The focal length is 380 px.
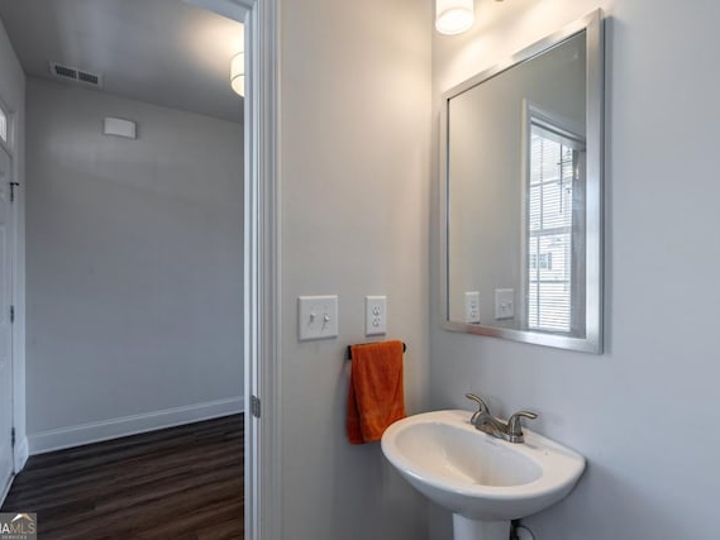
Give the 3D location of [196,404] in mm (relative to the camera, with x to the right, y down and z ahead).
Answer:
(-1442, 1186, 3366)

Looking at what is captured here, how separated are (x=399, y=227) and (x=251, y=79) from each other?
698 mm

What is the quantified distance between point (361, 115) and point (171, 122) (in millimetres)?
2547

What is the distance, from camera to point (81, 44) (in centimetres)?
231

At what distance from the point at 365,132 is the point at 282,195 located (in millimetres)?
400

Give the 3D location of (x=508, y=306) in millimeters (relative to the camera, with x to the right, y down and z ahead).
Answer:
(491, 122, 1261)

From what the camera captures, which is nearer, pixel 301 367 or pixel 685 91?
pixel 685 91

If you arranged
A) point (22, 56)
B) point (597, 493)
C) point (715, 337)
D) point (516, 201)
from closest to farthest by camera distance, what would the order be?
point (715, 337) < point (597, 493) < point (516, 201) < point (22, 56)

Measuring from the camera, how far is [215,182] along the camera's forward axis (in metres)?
3.42

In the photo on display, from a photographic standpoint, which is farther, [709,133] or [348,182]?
[348,182]

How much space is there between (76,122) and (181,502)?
8.97 ft

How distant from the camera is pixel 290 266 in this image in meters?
1.20

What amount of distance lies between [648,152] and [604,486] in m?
0.84

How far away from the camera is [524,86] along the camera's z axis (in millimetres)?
1212

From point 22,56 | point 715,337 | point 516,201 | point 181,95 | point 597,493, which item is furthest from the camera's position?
point 181,95

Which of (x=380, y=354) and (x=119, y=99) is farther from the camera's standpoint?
(x=119, y=99)

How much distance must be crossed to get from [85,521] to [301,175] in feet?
7.25

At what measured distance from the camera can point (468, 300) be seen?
4.53 feet

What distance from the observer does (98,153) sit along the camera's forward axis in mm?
2912

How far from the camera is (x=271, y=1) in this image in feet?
3.77

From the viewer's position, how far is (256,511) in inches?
45.2

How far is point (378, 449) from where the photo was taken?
1373mm

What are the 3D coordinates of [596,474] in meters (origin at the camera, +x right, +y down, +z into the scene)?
(0.62, 0.53, 0.99)
